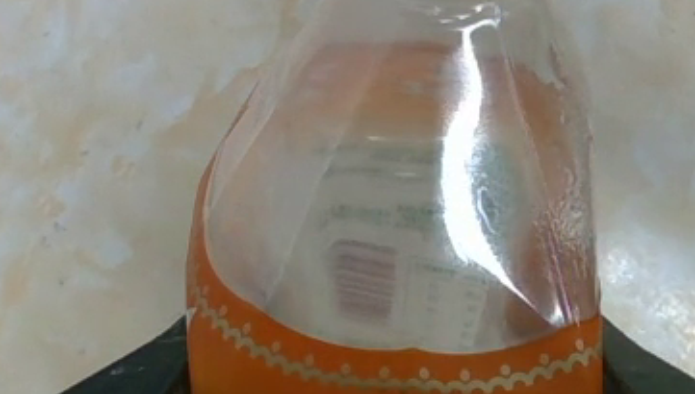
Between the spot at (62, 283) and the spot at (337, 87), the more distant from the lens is the spot at (62, 283).
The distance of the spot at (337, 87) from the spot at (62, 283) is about 23.1 cm.
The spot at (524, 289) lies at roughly 9.1 cm from the camera.
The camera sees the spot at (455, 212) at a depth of 9.1 cm.
